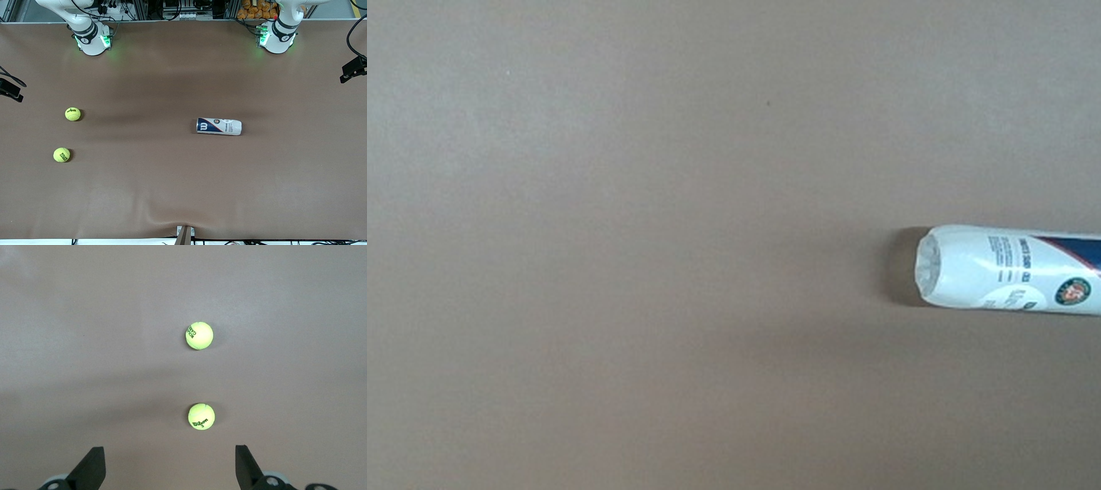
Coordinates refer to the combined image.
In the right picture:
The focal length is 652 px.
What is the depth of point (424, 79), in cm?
58.8
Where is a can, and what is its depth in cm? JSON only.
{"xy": [1046, 271], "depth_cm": 56.1}
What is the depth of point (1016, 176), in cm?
61.8
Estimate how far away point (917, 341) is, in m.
0.65
